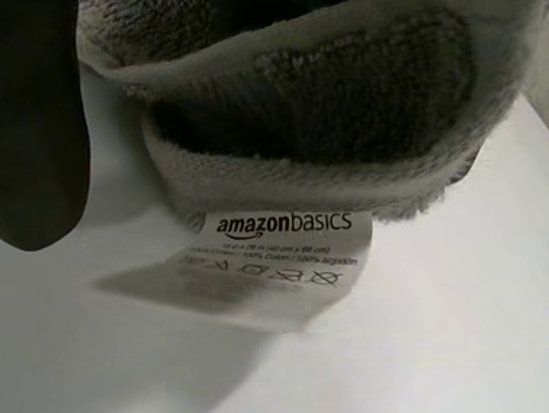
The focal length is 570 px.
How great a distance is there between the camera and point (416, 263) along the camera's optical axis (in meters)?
0.24

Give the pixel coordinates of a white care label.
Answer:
(282, 247)

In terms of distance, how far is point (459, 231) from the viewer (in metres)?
0.29

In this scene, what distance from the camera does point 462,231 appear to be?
0.954 feet

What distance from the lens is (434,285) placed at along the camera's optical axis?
0.24m

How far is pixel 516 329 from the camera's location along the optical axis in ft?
0.87

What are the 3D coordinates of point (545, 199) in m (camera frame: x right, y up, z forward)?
(0.208, 0.005, 0.446)

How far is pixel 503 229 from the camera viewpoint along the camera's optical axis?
0.33 meters

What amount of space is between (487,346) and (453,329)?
0.02 metres

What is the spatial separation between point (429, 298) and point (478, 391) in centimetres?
3.8

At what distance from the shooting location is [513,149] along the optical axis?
1.573 feet

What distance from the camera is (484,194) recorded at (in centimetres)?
35.1

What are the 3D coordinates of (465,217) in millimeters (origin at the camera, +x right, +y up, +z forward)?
(101, -6, 306)
